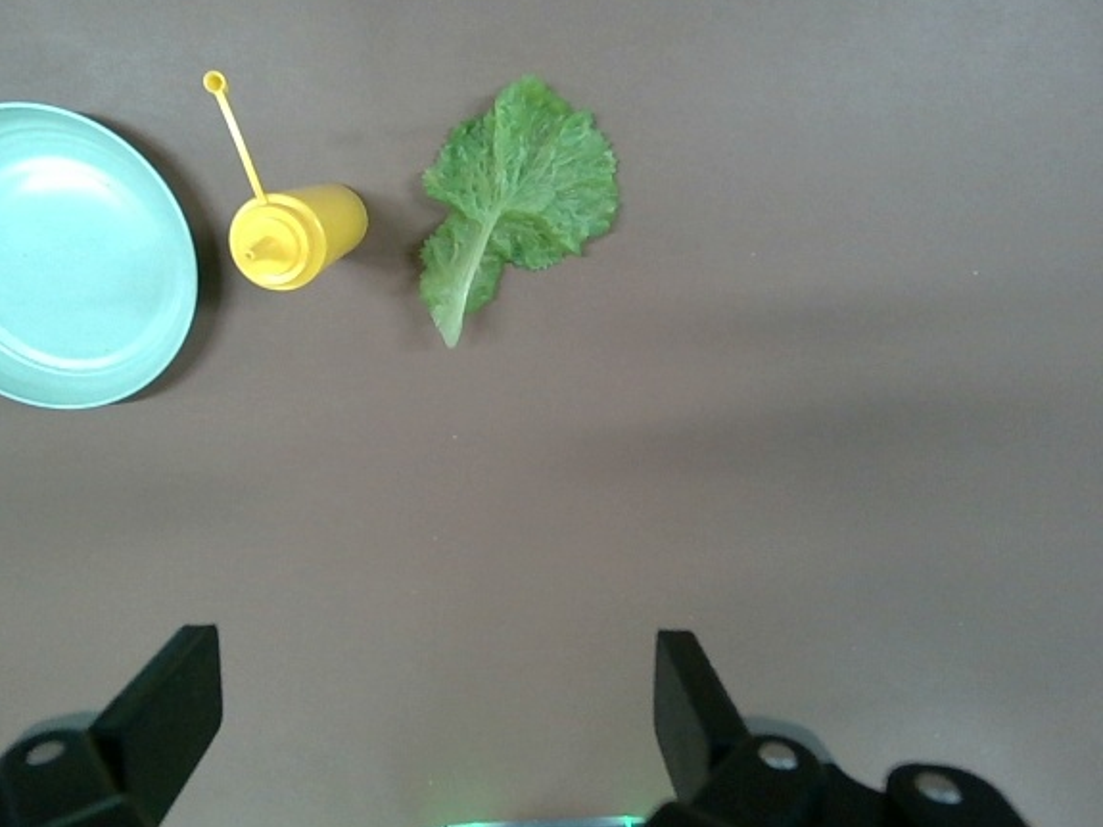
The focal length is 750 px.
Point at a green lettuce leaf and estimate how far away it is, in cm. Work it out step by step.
Pixel: (516, 196)
Endpoints: (421, 260), (599, 129)
Size in the image = sqrt((599 - 421)**2 + (260 - 129)**2) = 221 px
Real size ~ 14.1 cm
Distance = focal length * real size / size in the image = 750 * 14.1 / 221 = 47.9 cm
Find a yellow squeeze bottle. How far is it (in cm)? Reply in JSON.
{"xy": [298, 233], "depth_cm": 35.4}
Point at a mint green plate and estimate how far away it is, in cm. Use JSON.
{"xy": [39, 252], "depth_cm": 49.7}
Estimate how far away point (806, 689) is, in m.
0.602
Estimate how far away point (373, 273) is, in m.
0.507
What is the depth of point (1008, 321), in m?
0.515
